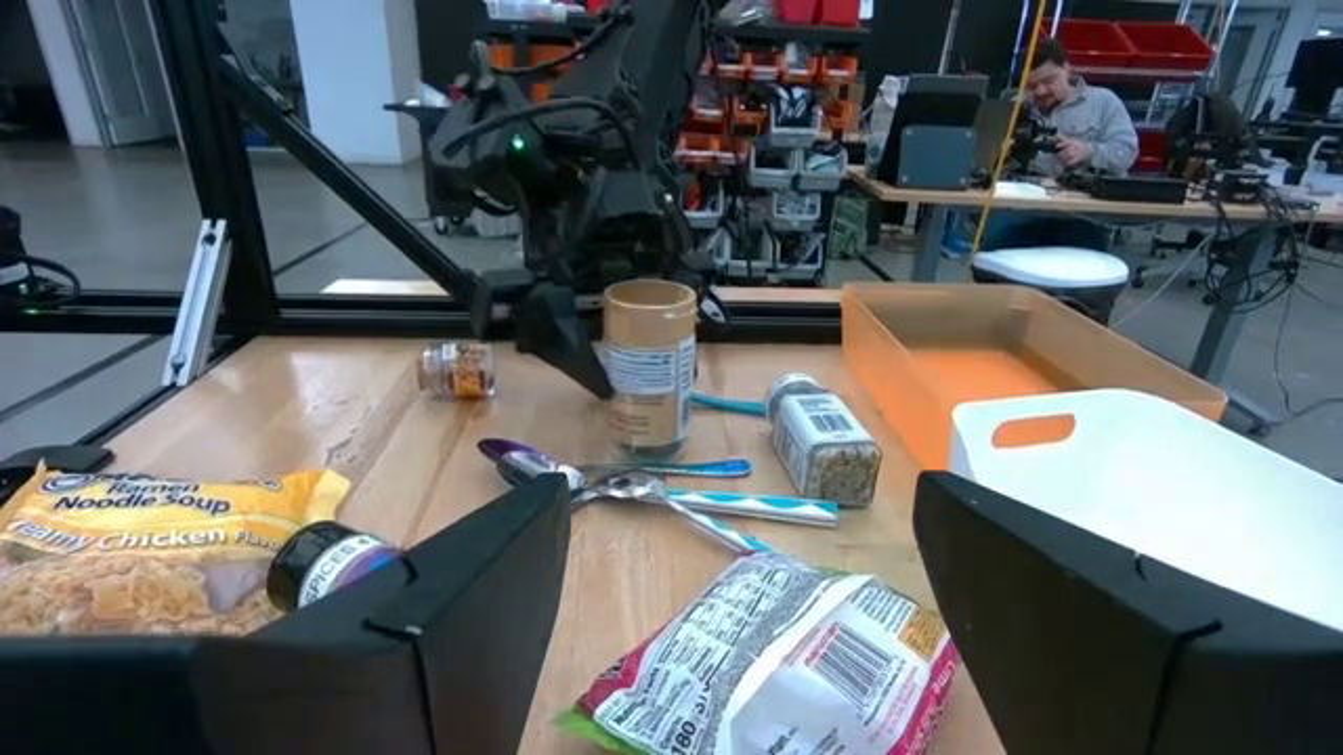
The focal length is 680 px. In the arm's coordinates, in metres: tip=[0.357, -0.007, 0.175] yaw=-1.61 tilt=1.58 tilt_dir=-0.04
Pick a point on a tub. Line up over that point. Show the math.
Tub: at (653, 361)
Spot straight below the gripper: below the picture
Error right in the picture ≈ -0.022 m
Error up in the picture ≈ 0.297 m
Picture right, in the arm's axes = (cos(yaw), sin(yaw)) = (cos(-1.61), sin(-1.61)) = (-0.039, -0.999)
Picture up, in the arm's axes = (-sin(yaw), cos(yaw)) = (0.999, -0.039)
Move = error right · picture right + error up · picture up = -0.022 · (-0.039, -0.999) + 0.297 · (0.999, -0.039) = (0.298, 0.010) m
Goal = tip + move = (0.357, -0.007) + (0.298, 0.010) = (0.655, 0.003) m
Length of the move = √(0.298² + 0.010²) = 0.298 m
Lined up before the move (within 0.02 m)? 0.298 ≥ 0.02, so no
